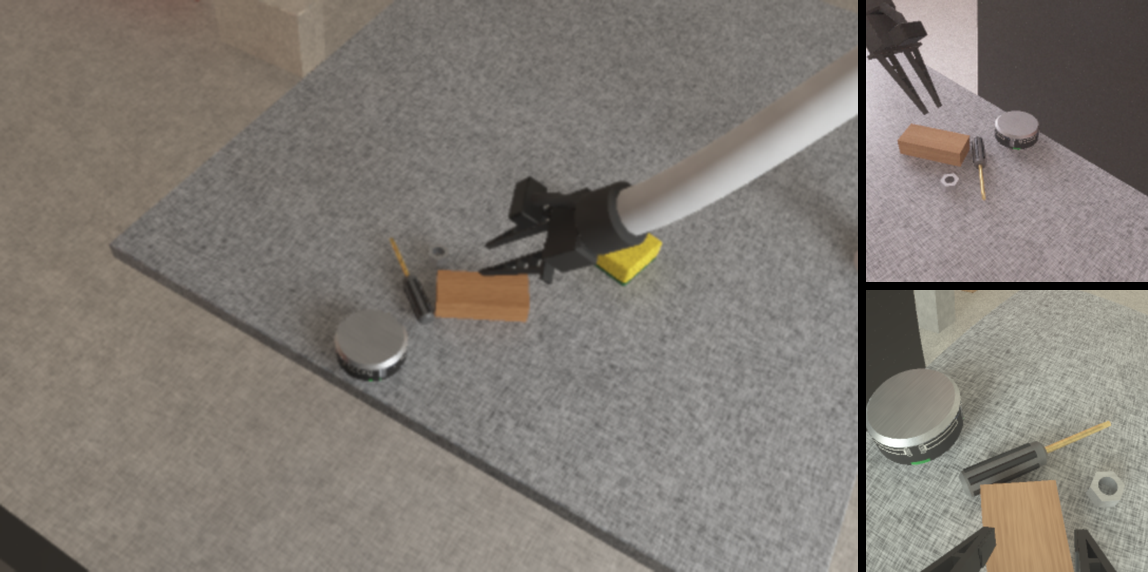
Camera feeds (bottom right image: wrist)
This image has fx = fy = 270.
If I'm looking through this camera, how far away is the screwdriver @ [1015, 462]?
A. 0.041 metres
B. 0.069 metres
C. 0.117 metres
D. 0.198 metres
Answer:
D
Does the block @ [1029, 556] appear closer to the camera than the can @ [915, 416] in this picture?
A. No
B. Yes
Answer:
B
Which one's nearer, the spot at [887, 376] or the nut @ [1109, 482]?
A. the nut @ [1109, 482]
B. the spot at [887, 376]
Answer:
A
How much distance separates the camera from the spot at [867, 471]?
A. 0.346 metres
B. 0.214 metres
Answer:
B
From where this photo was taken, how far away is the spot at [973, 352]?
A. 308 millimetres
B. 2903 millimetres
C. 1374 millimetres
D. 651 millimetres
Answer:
A
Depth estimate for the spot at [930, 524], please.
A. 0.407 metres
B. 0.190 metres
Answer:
B
